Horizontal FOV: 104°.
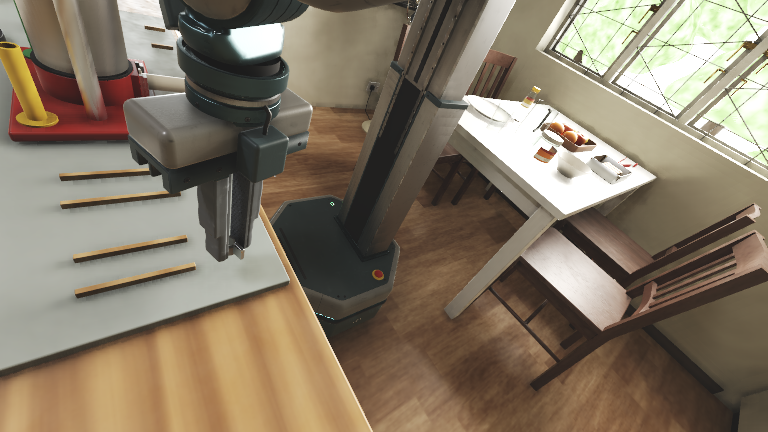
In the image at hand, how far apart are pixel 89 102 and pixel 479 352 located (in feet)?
4.99

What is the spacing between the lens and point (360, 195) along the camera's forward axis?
3.758ft

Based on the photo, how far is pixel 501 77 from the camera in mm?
2192

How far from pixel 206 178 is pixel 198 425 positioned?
0.723ft

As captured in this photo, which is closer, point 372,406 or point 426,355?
point 372,406

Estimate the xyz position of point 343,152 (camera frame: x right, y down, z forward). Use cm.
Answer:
(-29.3, -46.0, 220.4)

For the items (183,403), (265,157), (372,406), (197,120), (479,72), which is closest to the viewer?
(197,120)

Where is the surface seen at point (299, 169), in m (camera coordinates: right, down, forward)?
(-0.525, -0.289, 1.890)

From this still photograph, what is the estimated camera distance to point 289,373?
32.4cm

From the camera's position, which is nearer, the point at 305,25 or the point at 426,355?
the point at 426,355

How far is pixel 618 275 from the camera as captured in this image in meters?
1.53

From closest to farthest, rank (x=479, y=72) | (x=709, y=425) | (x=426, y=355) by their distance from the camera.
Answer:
(x=426, y=355)
(x=709, y=425)
(x=479, y=72)

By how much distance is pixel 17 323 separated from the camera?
0.27 metres

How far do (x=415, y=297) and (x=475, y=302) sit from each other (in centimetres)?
35.6

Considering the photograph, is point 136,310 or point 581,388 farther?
point 581,388

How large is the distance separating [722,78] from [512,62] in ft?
3.56

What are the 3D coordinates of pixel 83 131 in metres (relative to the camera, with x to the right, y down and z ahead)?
(-0.413, -0.116, 0.418)

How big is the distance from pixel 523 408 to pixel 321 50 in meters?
2.48

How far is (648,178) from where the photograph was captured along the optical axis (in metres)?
1.68

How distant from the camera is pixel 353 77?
2.55m

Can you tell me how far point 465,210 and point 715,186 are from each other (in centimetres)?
132.2

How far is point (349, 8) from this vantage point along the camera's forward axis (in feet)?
0.54

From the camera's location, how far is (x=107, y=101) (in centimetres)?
46.4
